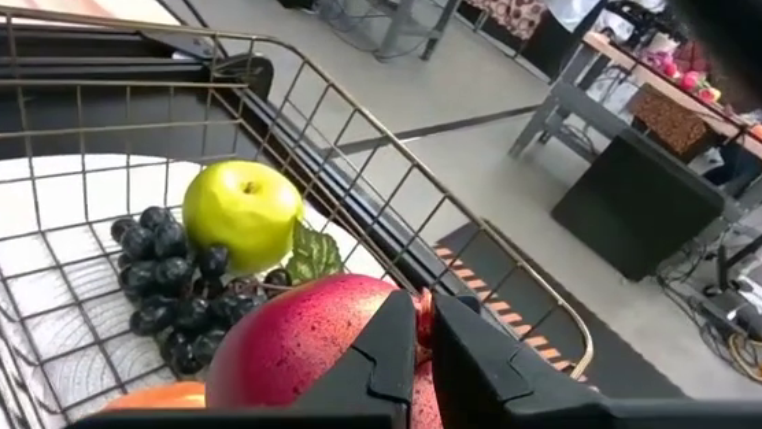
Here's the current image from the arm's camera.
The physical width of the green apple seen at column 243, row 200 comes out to 0.070 m.
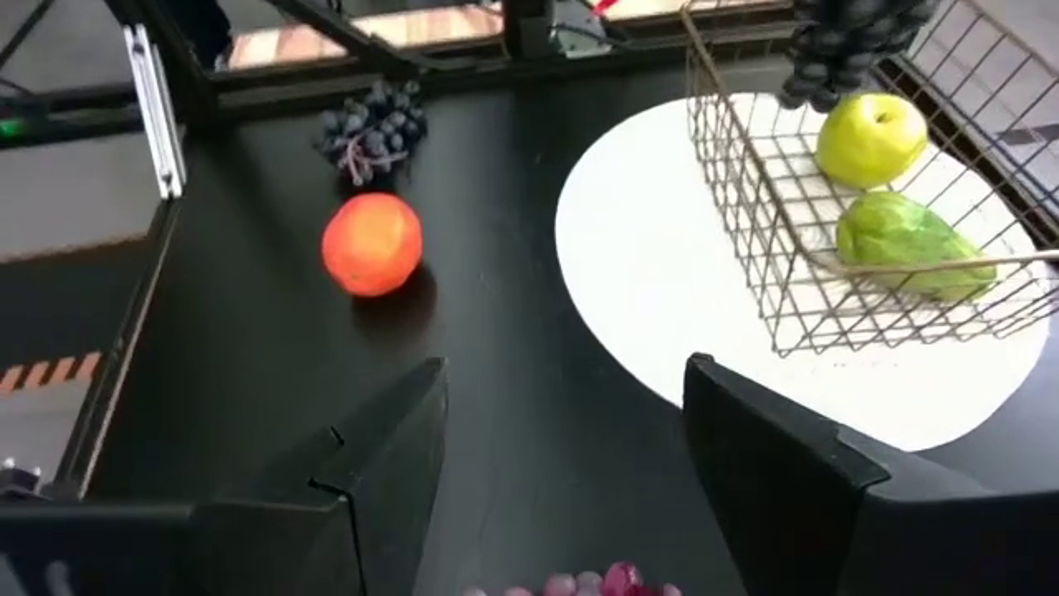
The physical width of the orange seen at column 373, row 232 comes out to 0.074 m.
